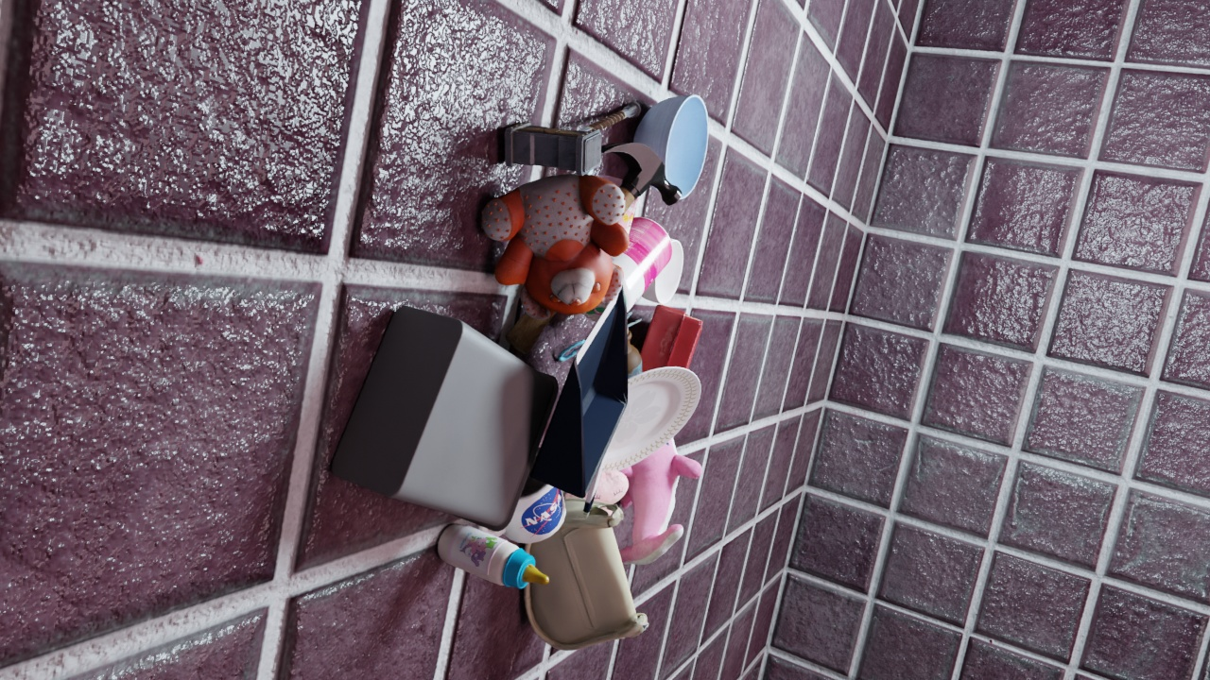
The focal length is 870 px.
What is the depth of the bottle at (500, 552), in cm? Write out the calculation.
Edges: (438, 537), (549, 582)
Physical size ~ 14.2 cm
Size in the image = sqrt((549 - 438)**2 + (582 - 537)**2) = 120 px
Depth = focal length * physical size / size in the image = 870 * 14.2 / 120 = 103.0 cm
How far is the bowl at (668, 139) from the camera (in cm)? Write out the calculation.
Edges: (670, 98), (670, 204)
Physical size ~ 15.5 cm
Size in the image = 204 - 98 = 106 px
Depth = focal length * physical size / size in the image = 870 * 15.5 / 106 = 127.2 cm
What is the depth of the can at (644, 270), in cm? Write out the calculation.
Edges: (634, 218), (634, 305)
Physical size ~ 12.4 cm
Size in the image = 305 - 218 = 87 px
Depth = focal length * physical size / size in the image = 870 * 12.4 / 87 = 124.0 cm
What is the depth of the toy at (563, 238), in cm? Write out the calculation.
Edges: (481, 229), (628, 229)
Physical size ~ 16.9 cm
Size in the image = 628 - 481 = 147 px
Depth = focal length * physical size / size in the image = 870 * 16.9 / 147 = 100.0 cm
